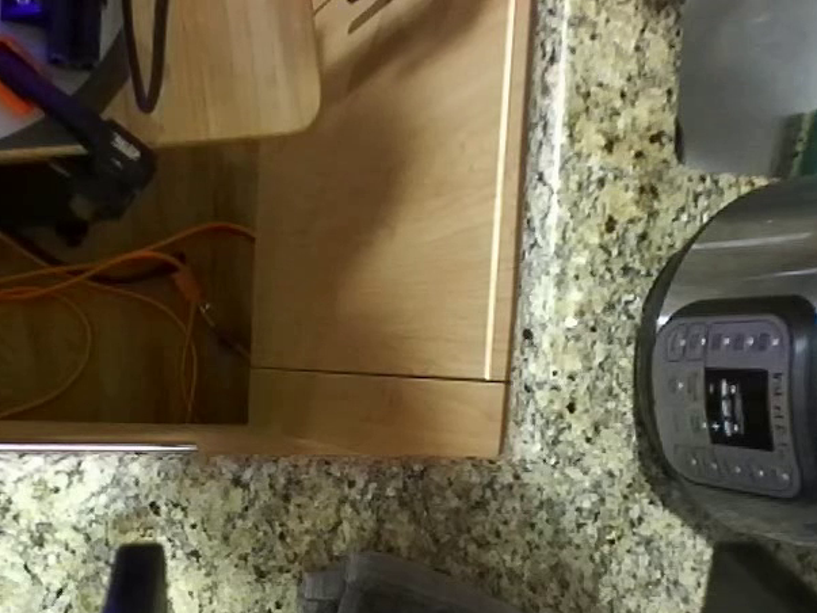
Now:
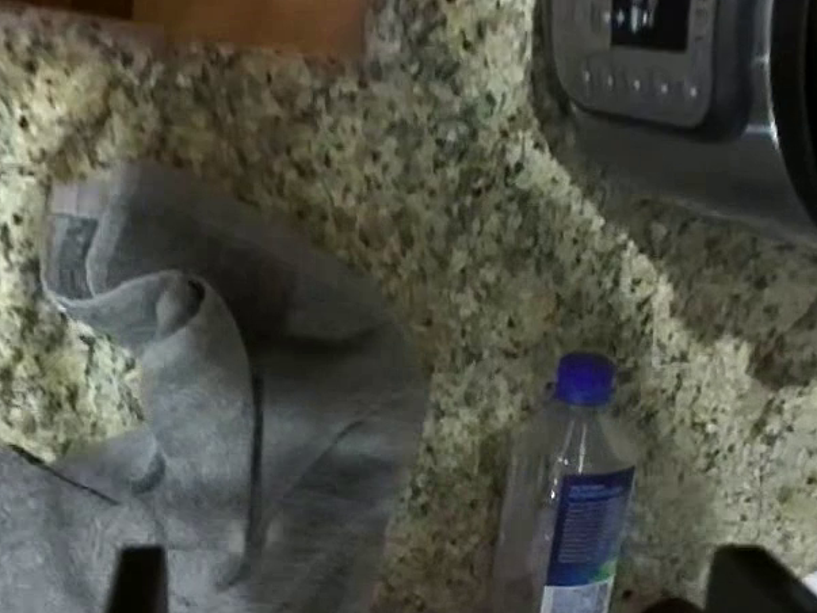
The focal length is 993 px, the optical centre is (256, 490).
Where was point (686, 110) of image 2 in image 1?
[781, 488]
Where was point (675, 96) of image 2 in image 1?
[771, 479]
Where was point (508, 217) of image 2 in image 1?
[638, 557]
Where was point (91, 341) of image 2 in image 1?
out of view
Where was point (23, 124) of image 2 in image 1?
[281, 537]
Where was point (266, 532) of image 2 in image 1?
out of view
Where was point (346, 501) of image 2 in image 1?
out of view
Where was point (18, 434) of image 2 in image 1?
out of view
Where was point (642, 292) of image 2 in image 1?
hidden
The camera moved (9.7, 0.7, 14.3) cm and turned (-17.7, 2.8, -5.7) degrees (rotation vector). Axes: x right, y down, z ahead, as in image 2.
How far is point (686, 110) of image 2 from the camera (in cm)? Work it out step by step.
Match in image 1: (781, 488)
Lens distortion: small
Corrected for the turn = (781, 488) rotated by (17.7, -2.8, 5.7) degrees = (753, 228)
Shift in y = 228 - 110 = 118 px
Pixels from centre = 228 - 490 = -262 px
Depth = (focal length * move down - pixels from centre * move ahead) / shift = (993 * 0.7 - (-262) * 14.3) / 118 = (695.1 - (-3746.6)) / 118 = 4441.7 / 118 = 37.6 cm
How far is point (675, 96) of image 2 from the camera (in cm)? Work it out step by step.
Match in image 1: (771, 479)
Lens distortion: small
Corrected for the turn = (771, 479) rotated by (17.7, -2.8, 5.7) degrees = (746, 217)
Shift in y = 217 - 96 = 121 px
Pixels from centre = 217 - 490 = -273 px
Depth = (focal length * move down - pixels from centre * move ahead) / shift = (993 * 0.7 - (-273) * 14.3) / 121 = (695.1 - (-3903.9)) / 121 = 4599 / 121 = 38.0 cm
